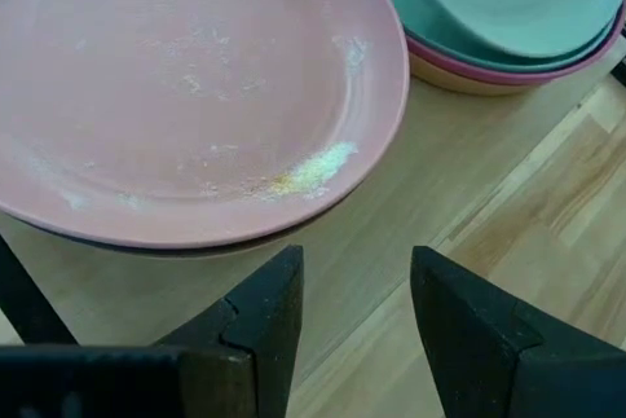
What planar move lines the claw up with the teal plate seen at (x=430, y=26), no forward motion?
(a) left 4.9 centimetres, up 6.3 centimetres
(b) left 4.9 centimetres, down 6.3 centimetres
(c) right 4.9 centimetres, up 6.3 centimetres
(d) right 4.9 centimetres, down 6.3 centimetres
c
The gripper tips — how far from the pink plate seen at (x=157, y=102)?
(a) 27.6 centimetres
(b) 17.9 centimetres
(c) 7.5 centimetres
(d) 11.6 centimetres
d
Where along the depth axis is the teal plate seen at (x=430, y=26), counting from the camera?
(a) 41.8 centimetres
(b) 13.5 centimetres
(c) 73.5 centimetres
(d) 23.7 centimetres
d
